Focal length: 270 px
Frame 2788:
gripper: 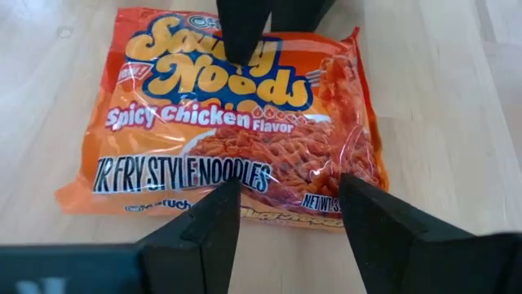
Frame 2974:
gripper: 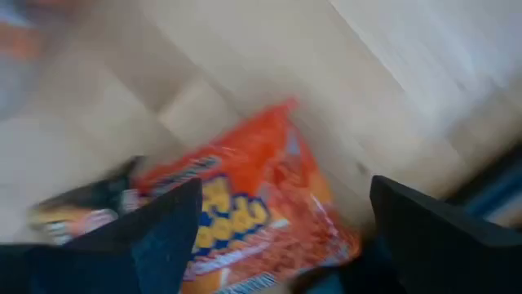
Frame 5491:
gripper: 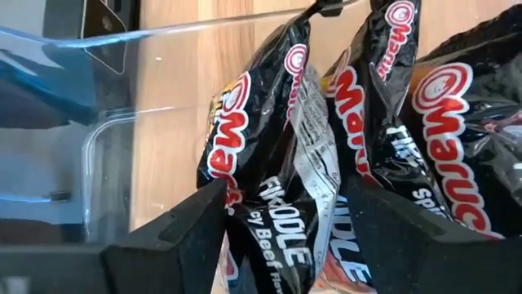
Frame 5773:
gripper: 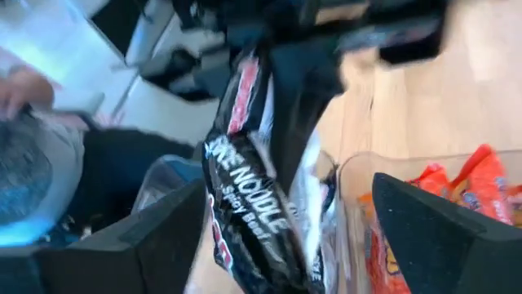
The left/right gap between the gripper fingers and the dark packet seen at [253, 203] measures 0.013 m to the left.
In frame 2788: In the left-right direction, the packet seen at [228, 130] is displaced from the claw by 0.024 m to the left.
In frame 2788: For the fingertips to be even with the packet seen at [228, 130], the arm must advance 0.011 m.
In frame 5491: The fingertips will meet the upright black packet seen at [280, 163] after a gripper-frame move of 0.003 m to the left, 0.016 m up and 0.005 m back.
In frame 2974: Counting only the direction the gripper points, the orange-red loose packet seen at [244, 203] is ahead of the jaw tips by 0.044 m.
